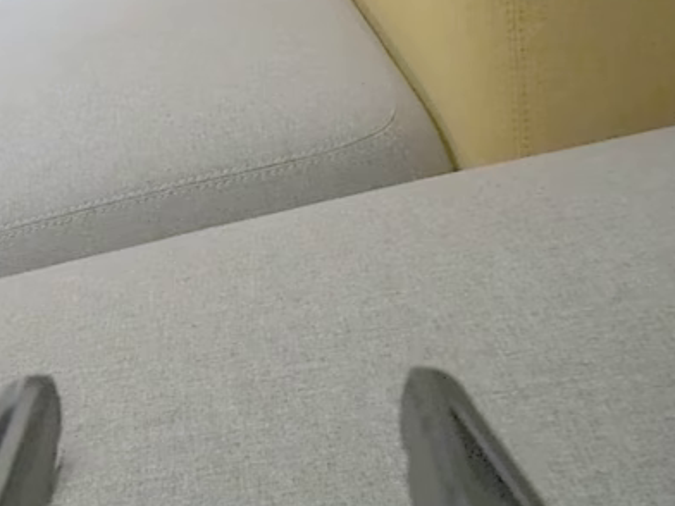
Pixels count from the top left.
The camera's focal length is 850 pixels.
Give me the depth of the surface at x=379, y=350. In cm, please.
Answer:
32.8 cm
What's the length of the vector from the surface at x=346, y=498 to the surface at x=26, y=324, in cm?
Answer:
21.2 cm
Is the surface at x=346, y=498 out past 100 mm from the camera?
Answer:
Yes
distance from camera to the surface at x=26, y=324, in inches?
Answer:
15.8 in
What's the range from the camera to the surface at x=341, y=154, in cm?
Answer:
65.2 cm
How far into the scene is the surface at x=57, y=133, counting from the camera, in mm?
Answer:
700 mm
